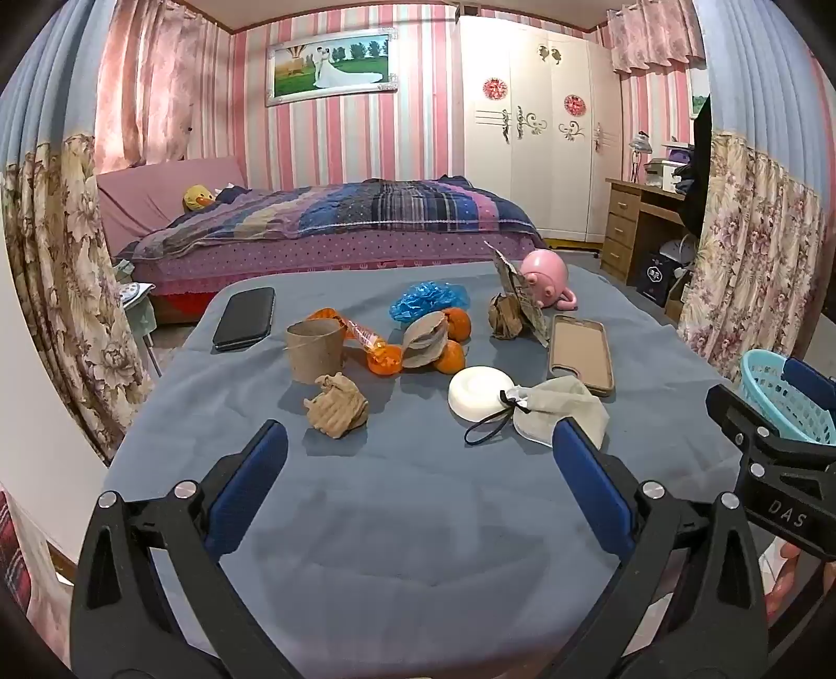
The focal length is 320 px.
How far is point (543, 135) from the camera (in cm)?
223.5
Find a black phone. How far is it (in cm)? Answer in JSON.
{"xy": [245, 324], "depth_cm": 39.2}
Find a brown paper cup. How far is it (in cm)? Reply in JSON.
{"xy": [314, 342], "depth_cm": 29.2}
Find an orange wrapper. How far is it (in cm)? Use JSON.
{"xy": [381, 354], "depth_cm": 29.0}
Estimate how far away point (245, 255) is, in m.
1.252
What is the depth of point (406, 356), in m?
0.312
